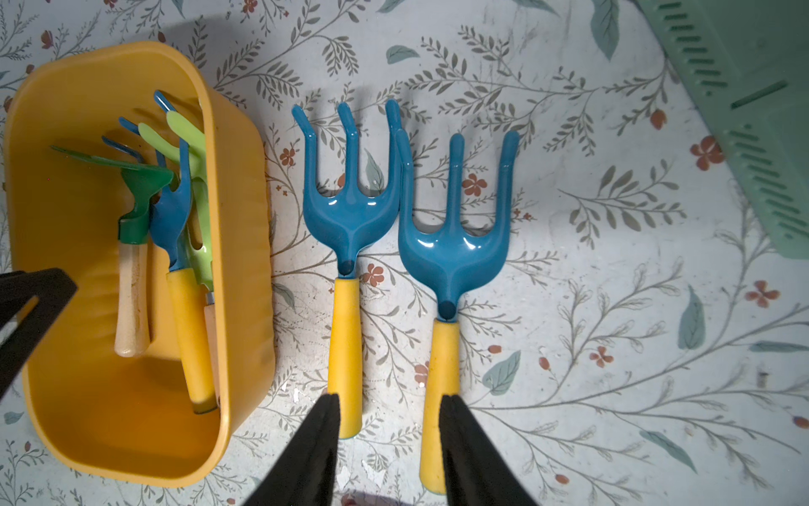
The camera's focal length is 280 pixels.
In the pointing direction, the distance still to close between the jaws and the yellow handle at pixel column 346, row 332 is 90 mm.
Right now, the blue fork at pixel column 349, row 220 is 133 mm from the gripper tips.
Taken left-right from the claw, the yellow handle at pixel column 346, row 332 is located 34 mm to the left.
